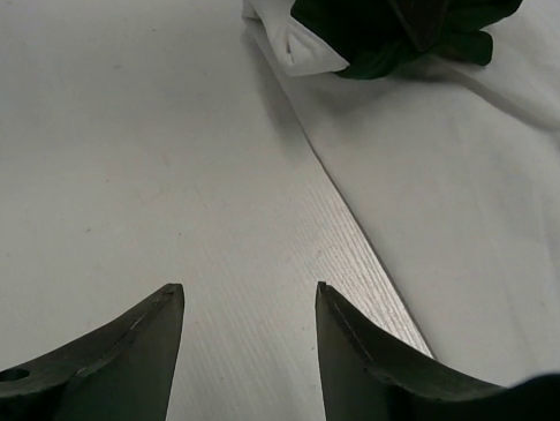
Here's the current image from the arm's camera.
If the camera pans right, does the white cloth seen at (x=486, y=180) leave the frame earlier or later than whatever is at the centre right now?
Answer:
later
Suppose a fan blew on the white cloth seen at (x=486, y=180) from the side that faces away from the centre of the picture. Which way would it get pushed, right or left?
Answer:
left
